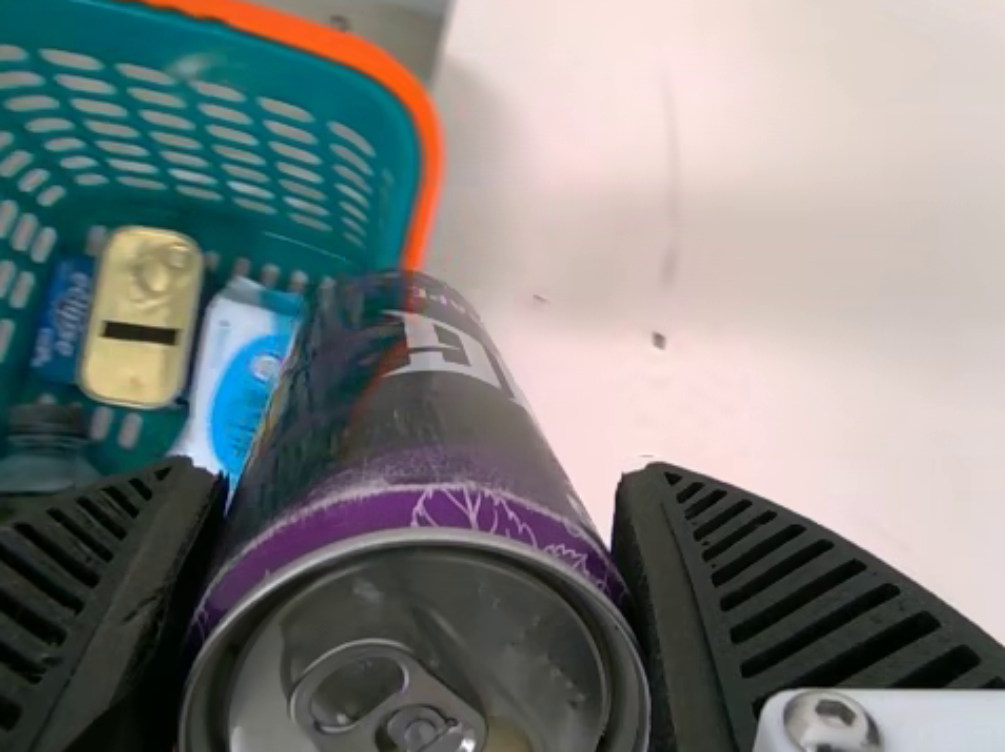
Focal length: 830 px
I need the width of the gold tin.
Looks like 58 mm.

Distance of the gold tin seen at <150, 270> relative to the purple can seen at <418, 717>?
Just about 419 mm.

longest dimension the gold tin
Best guess, 100 mm.

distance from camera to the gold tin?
Roughly 456 mm from the viewpoint.

